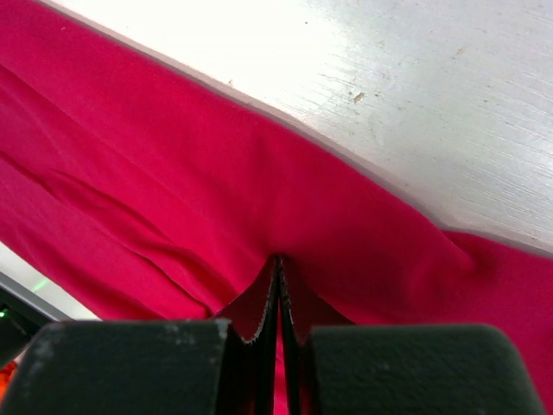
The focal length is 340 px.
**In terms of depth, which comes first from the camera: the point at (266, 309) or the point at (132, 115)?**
the point at (266, 309)

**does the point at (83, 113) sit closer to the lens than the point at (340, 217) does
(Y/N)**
N

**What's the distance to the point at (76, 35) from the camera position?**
123 mm

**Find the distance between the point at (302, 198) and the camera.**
121 mm

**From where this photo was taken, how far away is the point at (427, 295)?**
120 mm

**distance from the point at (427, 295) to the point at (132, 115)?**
129 mm

